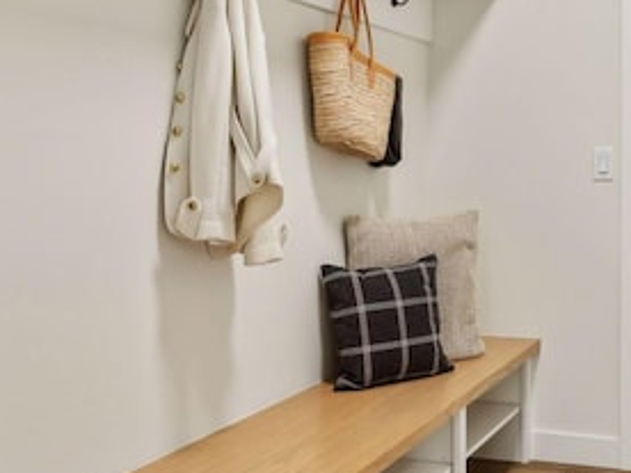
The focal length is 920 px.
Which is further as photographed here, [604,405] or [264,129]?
[604,405]

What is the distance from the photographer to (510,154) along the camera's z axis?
3.32 m

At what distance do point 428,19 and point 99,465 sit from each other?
6.89 ft

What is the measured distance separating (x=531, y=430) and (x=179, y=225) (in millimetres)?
1795

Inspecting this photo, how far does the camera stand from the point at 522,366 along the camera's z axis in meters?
3.25

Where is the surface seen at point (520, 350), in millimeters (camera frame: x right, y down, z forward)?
(705, 395, 3120)

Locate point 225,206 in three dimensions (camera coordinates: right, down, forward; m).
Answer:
(-0.19, -0.07, 2.10)

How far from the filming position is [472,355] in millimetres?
2997

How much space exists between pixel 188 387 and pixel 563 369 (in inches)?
62.3

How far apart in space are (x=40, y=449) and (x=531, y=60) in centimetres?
219

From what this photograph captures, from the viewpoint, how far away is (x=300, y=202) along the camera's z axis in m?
2.73

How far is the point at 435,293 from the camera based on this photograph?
9.50 ft

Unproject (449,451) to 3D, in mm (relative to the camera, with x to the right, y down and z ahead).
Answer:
(393, 625, 2682)

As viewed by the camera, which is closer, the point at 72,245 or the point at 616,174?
the point at 72,245

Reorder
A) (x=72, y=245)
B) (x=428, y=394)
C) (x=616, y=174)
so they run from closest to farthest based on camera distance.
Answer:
(x=72, y=245), (x=428, y=394), (x=616, y=174)

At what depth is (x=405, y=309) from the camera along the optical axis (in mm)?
2780

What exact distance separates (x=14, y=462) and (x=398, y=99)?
1.73 meters

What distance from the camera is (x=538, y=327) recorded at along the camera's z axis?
3.31m

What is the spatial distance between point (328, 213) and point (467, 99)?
0.85 m

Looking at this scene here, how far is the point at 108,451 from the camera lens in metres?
2.00

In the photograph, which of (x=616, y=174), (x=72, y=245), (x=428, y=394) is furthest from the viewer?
(x=616, y=174)

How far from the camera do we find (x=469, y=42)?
3.38 meters
